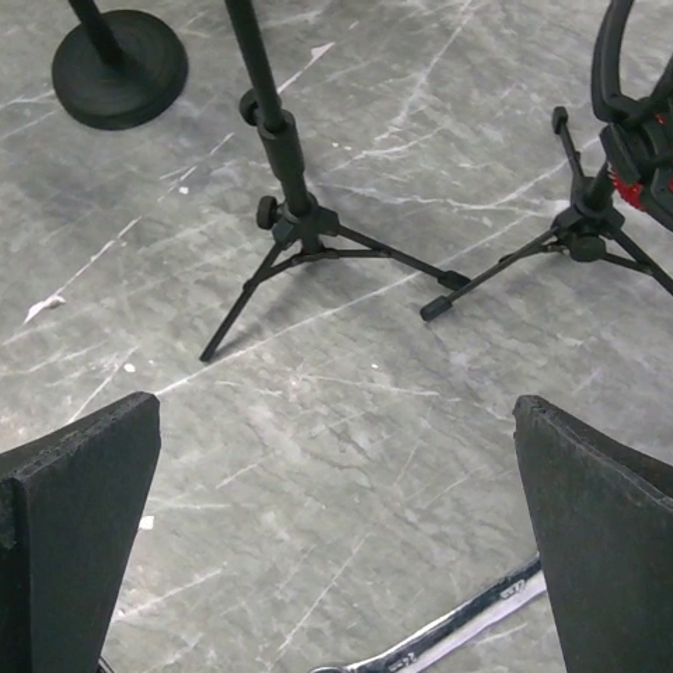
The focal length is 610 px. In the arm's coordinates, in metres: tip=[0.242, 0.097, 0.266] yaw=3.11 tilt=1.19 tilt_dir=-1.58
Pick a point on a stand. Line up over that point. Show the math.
Stand: pixel (297, 220)
Going straight down, the gripper lands at: (367, 488)
Gap right in the image ≈ -0.040 m
Gap up in the image ≈ 0.155 m
Image right, in the arm's axes = (cos(yaw), sin(yaw)) = (cos(3.11), sin(3.11)) = (-1.000, 0.032)
Image up, in the arm's axes = (-sin(yaw), cos(yaw)) = (-0.032, -1.000)
Move = gap right · image right + gap up · image up = -0.040 · (-1.000, 0.032) + 0.155 · (-0.032, -1.000) = (0.035, -0.156) m
Target = tip + move = (0.242, 0.097) + (0.035, -0.156) = (0.277, -0.059) m
Length of the move = √(0.035² + (-0.156)²) = 0.160 m
Lined up before moving (within 0.02 m)? 0.160 ≥ 0.02, so no
